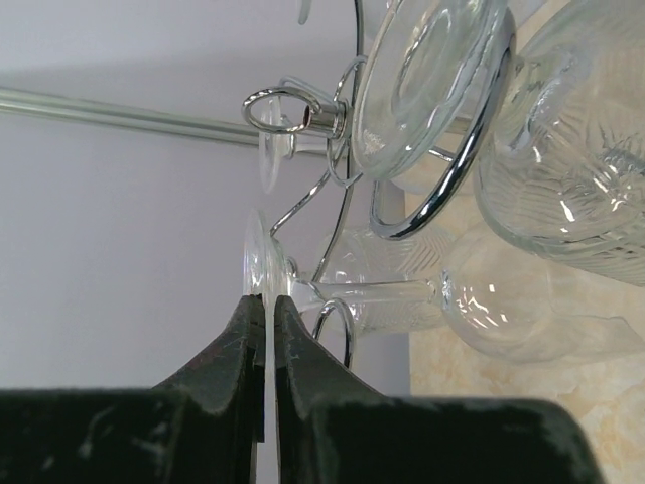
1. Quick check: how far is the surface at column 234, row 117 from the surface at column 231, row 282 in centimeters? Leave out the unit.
30.1
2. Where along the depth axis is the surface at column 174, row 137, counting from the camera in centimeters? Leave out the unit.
79.0
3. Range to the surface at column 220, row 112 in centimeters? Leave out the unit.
77.3
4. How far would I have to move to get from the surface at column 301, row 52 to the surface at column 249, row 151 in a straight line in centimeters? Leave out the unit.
24.9
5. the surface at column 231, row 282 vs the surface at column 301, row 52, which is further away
surface at column 231, row 282
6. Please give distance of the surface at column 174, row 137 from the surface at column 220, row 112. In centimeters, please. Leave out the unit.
10.0
